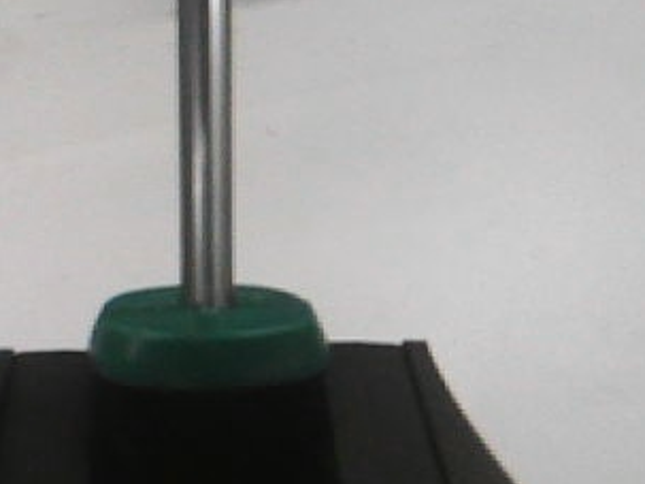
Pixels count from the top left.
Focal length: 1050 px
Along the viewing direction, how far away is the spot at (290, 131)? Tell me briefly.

About 60.0 cm.

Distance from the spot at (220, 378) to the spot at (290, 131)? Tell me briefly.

approx 50.2 cm

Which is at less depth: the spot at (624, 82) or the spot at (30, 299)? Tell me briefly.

The spot at (30, 299) is closest.

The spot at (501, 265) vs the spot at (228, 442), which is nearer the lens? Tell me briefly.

The nearer one is the spot at (228, 442).

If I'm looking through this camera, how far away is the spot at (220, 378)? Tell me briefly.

Approximately 10.4 cm.

